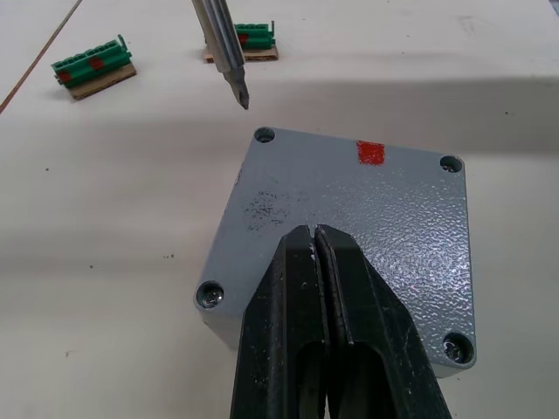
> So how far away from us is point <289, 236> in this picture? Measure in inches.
Approximately 3.5 inches.
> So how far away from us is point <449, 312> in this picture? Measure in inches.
Approximately 3.5 inches.
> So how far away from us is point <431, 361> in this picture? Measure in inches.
Approximately 3.3 inches.
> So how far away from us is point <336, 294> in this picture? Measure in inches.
Approximately 2.6 inches.
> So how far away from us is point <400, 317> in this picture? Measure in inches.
Approximately 2.5 inches.
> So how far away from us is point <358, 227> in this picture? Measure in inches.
Approximately 4.1 inches.
